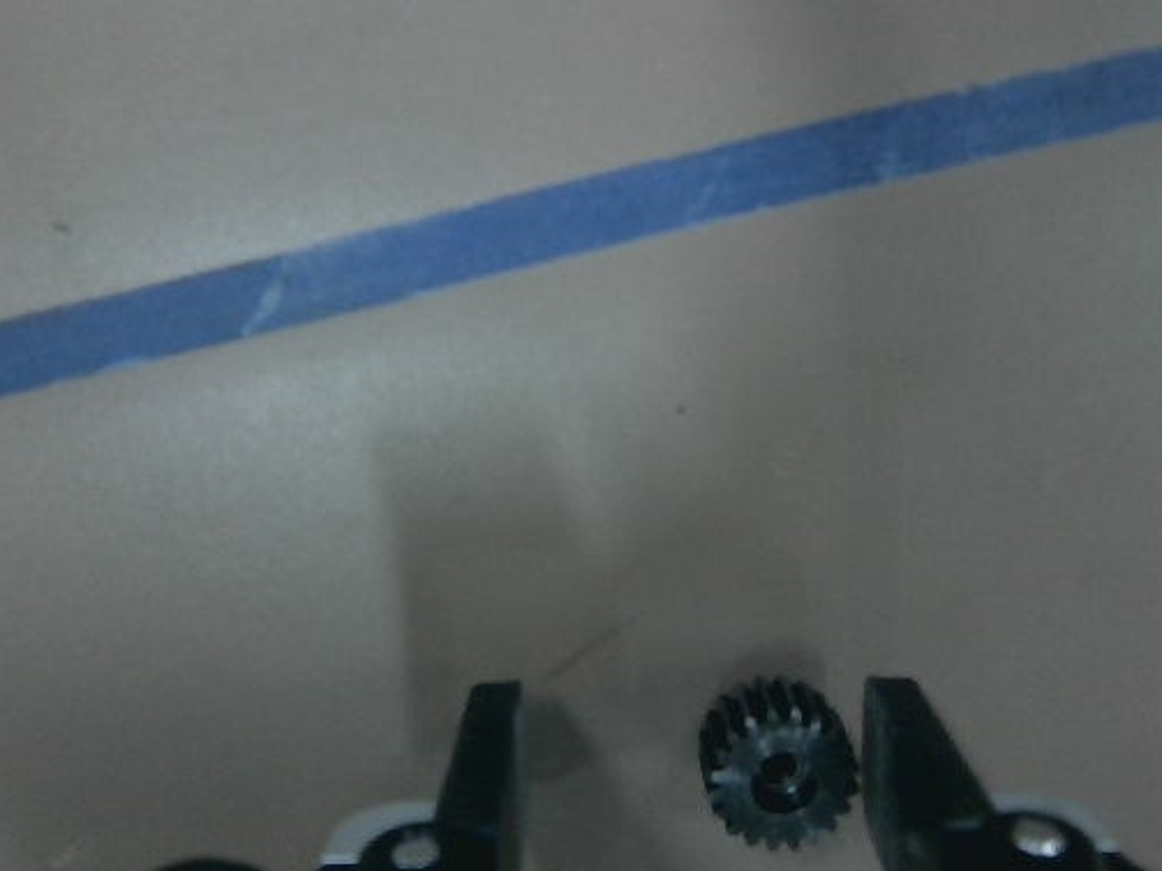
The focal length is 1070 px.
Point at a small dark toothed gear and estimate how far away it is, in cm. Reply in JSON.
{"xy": [779, 768], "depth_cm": 15.3}
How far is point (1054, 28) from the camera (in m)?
0.146
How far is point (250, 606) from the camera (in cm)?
15.5
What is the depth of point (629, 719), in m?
0.160
